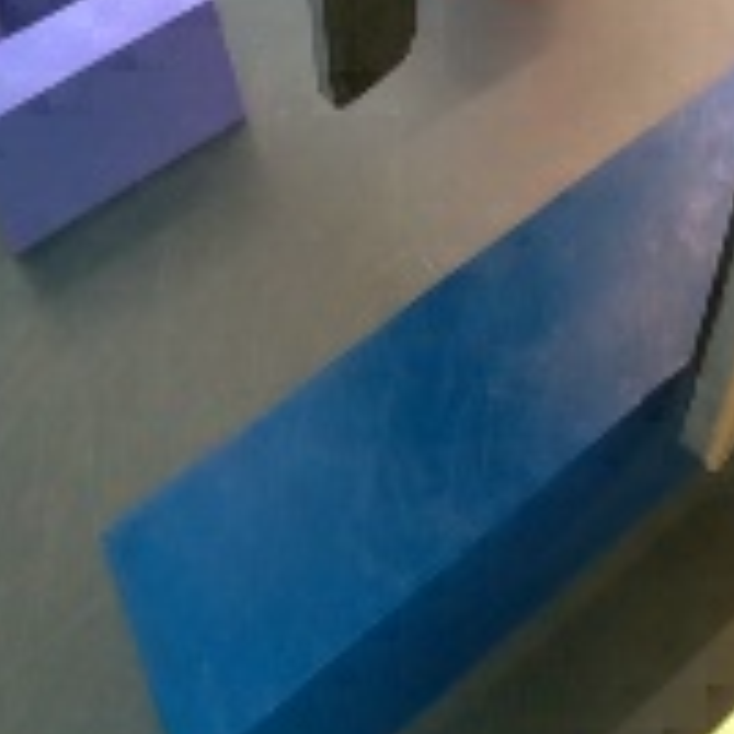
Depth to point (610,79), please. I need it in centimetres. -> 22.5 cm.
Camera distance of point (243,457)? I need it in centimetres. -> 14.8 cm.
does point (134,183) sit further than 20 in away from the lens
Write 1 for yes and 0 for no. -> 0
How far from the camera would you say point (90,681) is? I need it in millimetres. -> 175 mm.
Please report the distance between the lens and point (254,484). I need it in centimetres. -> 14.5 cm.
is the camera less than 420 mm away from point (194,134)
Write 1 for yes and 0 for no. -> 1
